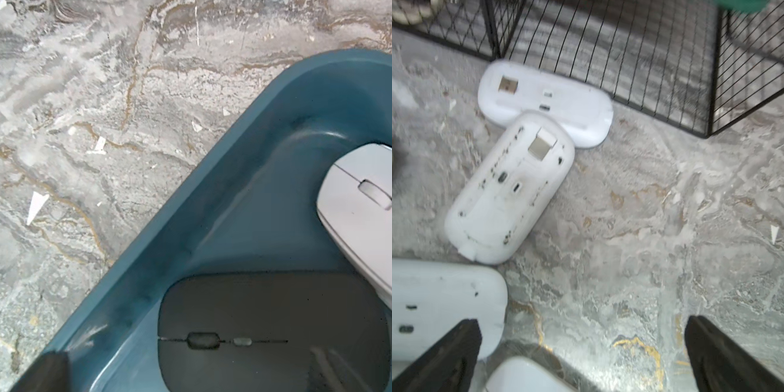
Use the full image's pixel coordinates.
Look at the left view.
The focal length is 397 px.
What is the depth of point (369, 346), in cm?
18.7
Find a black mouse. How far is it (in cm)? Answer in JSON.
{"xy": [260, 335], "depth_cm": 18.4}
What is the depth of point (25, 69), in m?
0.26
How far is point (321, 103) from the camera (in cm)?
20.7
